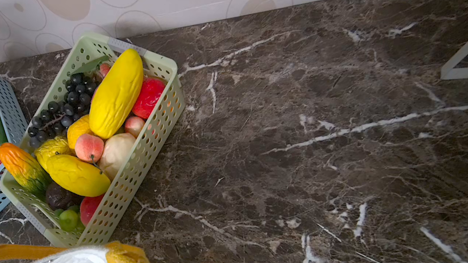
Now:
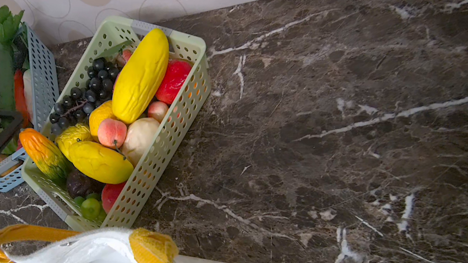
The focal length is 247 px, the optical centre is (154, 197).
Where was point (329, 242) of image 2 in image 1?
[295, 249]
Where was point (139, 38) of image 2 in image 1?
[116, 54]
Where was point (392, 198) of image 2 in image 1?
[349, 206]
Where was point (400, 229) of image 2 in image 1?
[355, 235]
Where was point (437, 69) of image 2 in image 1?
[383, 89]
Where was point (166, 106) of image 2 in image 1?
[142, 121]
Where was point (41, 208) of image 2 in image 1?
[23, 221]
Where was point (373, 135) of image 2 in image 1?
[331, 149]
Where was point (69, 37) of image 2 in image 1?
[46, 49]
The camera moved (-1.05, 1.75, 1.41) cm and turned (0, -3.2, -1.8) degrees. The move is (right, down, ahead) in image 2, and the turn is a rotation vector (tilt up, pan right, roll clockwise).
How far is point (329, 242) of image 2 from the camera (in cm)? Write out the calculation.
In image 1: (295, 249)
Lens distortion: small
Without the rotation = (295, 249) rotated by (0, 3.2, 1.8) degrees = (312, 256)
Disparity in x = 312 - 329 = -17 px
Pixels from centre = 312 - 154 = 158 px
Depth = (focal length · move right - pixels from centre · move ahead) / disparity = (247 · (-1.05) - 158 · 1.41) / (-17) = (-259.35 - 222.78) / (-17) = -482.13 / (-17) = 28.4 cm
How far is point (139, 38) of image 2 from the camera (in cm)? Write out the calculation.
In image 1: (116, 54)
Lens distortion: small, but non-square pixels can throw off triangulation
Depth ≈ 40.1 cm
